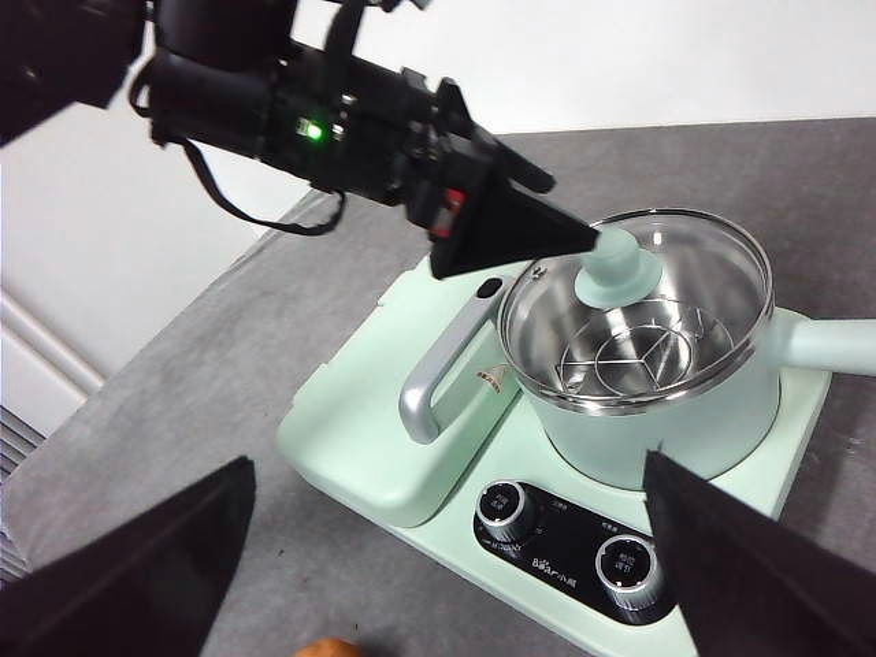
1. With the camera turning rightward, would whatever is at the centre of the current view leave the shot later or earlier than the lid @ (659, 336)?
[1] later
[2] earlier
2
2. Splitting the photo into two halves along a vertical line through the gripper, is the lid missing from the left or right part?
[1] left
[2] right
1
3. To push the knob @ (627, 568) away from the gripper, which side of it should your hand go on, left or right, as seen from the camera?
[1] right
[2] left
2
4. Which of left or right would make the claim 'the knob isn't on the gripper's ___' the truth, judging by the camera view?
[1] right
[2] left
2
